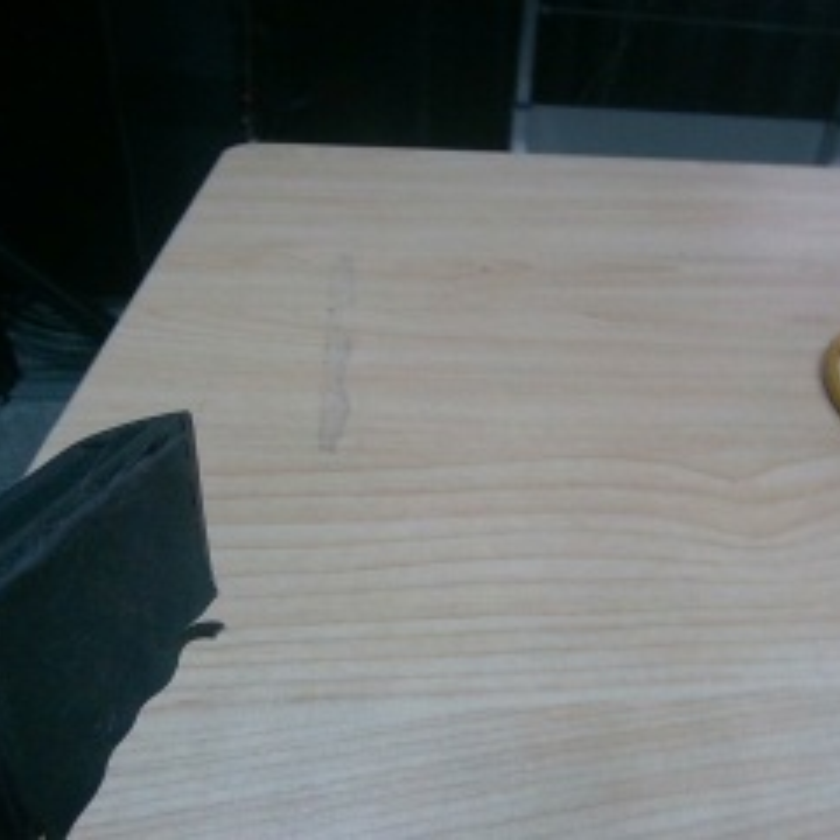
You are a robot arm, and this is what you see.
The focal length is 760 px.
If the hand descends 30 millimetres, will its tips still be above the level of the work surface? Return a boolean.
True
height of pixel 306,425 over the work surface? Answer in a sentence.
It's 0 millimetres up.
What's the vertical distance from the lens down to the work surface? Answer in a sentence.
The camera is at 135 millimetres.
